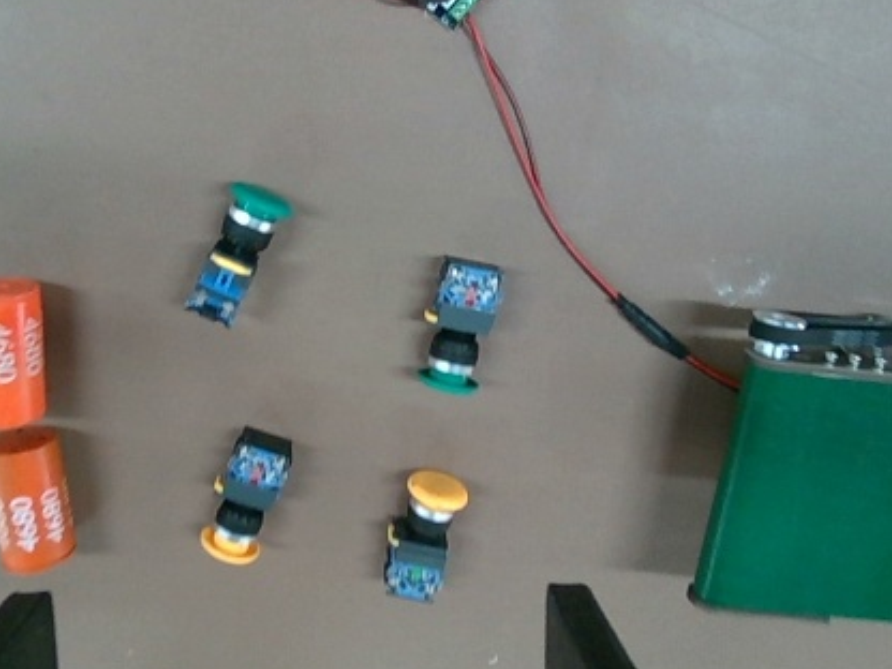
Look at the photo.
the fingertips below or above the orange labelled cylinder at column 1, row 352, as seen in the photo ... Below
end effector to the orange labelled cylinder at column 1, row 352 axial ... 30.9 cm
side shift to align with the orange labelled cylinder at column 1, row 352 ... Left: 19.4 cm
